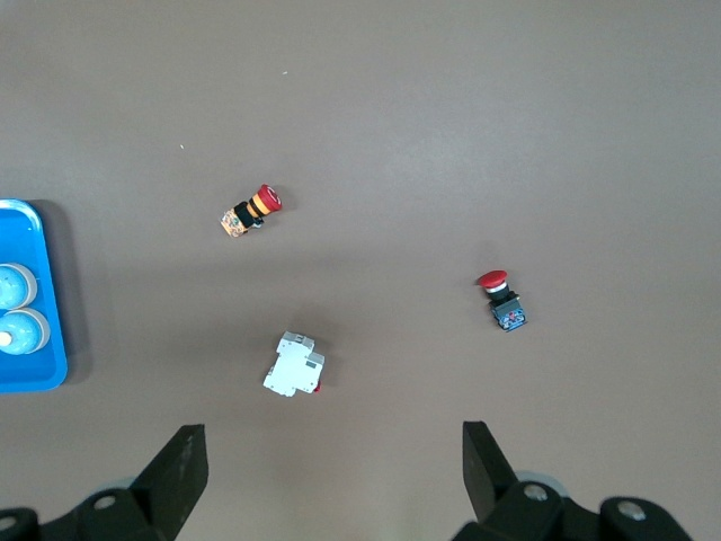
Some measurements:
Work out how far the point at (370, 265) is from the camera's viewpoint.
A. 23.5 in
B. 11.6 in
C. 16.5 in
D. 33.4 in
A.
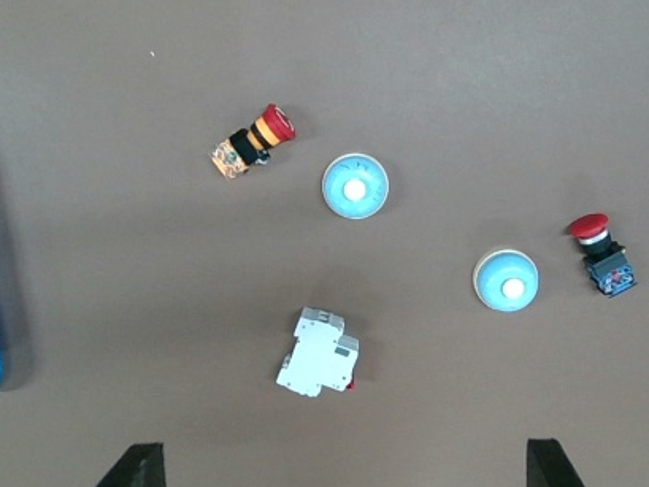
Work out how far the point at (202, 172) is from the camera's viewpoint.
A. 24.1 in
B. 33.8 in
A.
